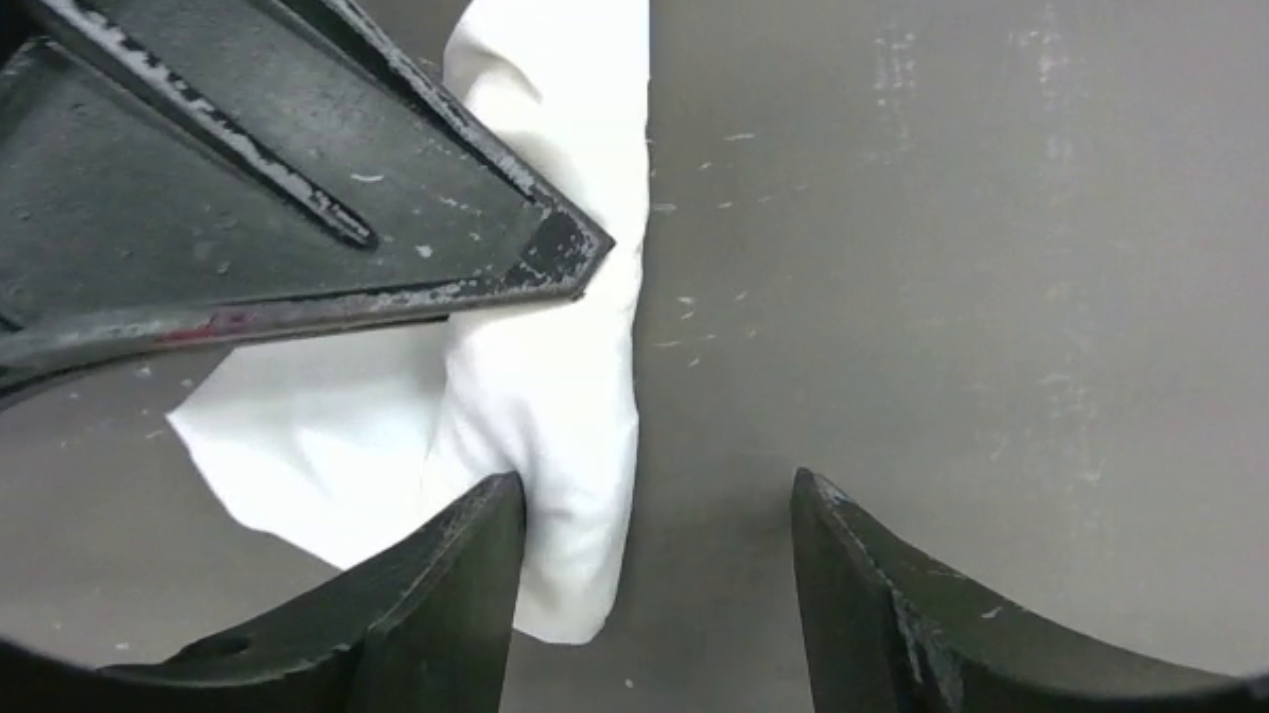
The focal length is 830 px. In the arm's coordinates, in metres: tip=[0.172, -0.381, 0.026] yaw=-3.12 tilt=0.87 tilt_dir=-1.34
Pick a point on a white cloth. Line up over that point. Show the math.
White cloth: at (329, 442)
Spot straight below the gripper: (669, 487)
Offset right in the image: about -0.069 m
Offset up in the image: about 0.008 m
Image right, in the arm's axes = (cos(yaw), sin(yaw)) = (cos(-3.12), sin(-3.12)) = (-1.000, -0.022)
Image up, in the arm's axes = (-sin(yaw), cos(yaw)) = (0.022, -1.000)
Move = offset right * image right + offset up * image up = -0.069 * (-1.000, -0.022) + 0.008 * (0.022, -1.000) = (0.069, -0.006) m
New position = tip + move = (0.172, -0.381) + (0.069, -0.006) = (0.241, -0.387) m
Length of the move = sqrt(0.069^2 + (-0.006)^2) = 0.069 m
Already lined up (within 0.02 m)? 0.069 >= 0.02, so no
